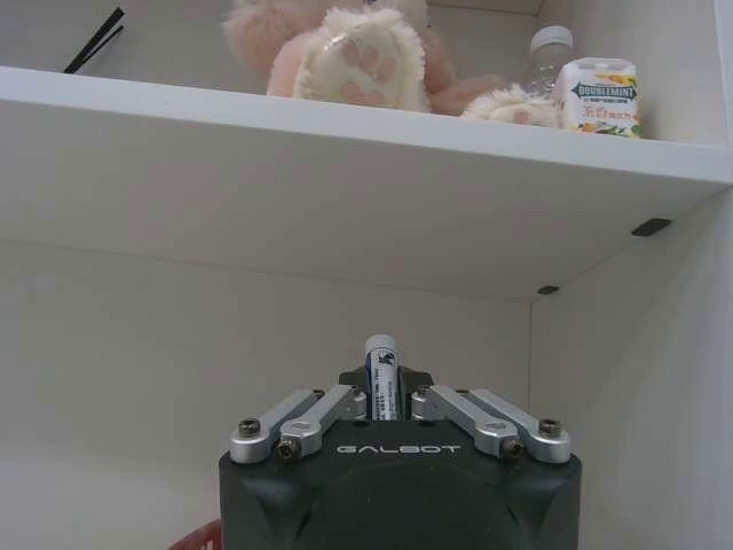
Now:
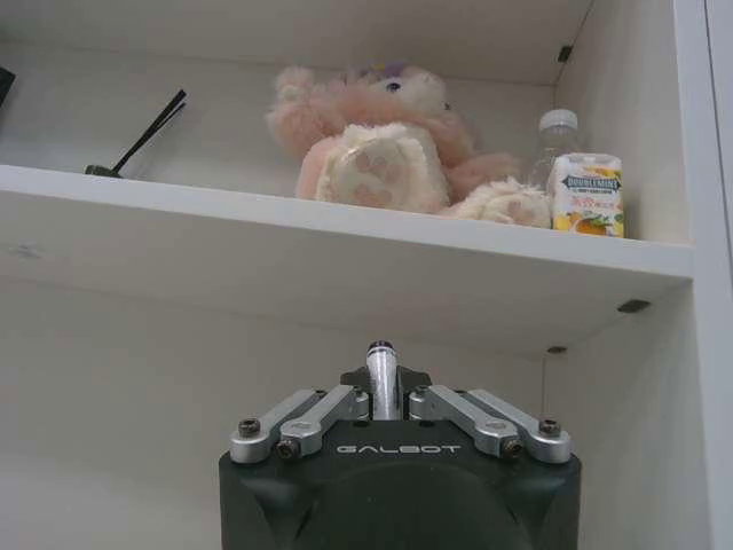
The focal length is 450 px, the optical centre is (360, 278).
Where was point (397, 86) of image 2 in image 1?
[375, 0]
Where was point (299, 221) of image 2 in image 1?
[275, 121]
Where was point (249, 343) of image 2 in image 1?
[211, 294]
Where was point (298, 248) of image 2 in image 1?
[272, 162]
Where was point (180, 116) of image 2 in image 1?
[118, 42]
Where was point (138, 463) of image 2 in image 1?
[88, 431]
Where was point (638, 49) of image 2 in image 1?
out of view
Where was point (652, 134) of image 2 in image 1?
[672, 35]
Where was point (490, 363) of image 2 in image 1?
[475, 309]
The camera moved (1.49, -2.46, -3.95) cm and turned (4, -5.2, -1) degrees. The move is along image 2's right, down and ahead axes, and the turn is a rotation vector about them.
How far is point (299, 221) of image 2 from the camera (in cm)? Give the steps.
In image 1: (275, 121)
Lens distortion: small
Without the rotation = (275, 121) rotated by (-4, 5.2, 1) degrees = (320, 156)
Parallax in y = 156 - 221 = -65 px
Pixels from centre = 156 - 278 = -122 px
Depth = (focal length * move down - pixels from centre * move ahead) / parallax = (450 * (-2.46) - (-122) * (-3.95)) / (-65) = (-1107 - 481.9) / (-65) = -1588.9 / (-65) = 24.4 cm
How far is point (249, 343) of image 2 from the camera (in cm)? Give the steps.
In image 1: (211, 294)
Lens distortion: small
Without the rotation = (211, 294) rotated by (-4, 5.2, 1) degrees = (254, 323)
Parallax in y = 323 - 343 = -20 px
Pixels from centre = 323 - 278 = 45 px
Depth = (focal length * move down - pixels from centre * move ahead) / parallax = (450 * (-2.46) - 45 * (-3.95)) / (-20) = (-1107 - (-177.75)) / (-20) = -929.25 / (-20) = 46.5 cm
